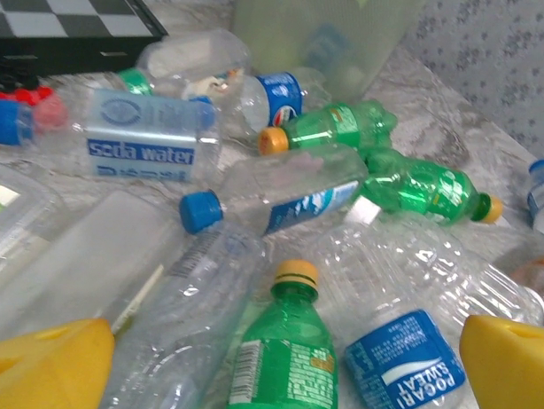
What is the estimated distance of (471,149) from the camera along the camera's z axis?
507 millimetres

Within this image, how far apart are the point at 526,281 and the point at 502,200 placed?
0.177 metres

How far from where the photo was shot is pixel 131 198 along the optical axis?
216mm

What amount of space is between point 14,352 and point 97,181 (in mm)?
233

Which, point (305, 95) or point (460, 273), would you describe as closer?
point (460, 273)

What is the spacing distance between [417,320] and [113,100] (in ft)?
0.858

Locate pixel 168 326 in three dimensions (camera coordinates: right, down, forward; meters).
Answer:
(-0.054, 0.064, 0.182)

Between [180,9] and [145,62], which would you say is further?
[180,9]

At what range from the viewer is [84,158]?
260mm

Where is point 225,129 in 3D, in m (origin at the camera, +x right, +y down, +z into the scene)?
(-0.047, -0.076, 0.355)

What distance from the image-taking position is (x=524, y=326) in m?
0.080

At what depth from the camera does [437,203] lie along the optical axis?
12.75 inches

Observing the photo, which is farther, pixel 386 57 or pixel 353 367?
pixel 386 57

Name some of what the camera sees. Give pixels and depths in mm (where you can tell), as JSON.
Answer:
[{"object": "clear Pocari Sweat bottle", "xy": [404, 361]}, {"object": "green bottle", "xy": [284, 357], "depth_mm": 178}]

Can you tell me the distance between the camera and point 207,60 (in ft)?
1.135

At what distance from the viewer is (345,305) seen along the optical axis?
0.743 ft

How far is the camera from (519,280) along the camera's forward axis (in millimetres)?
309
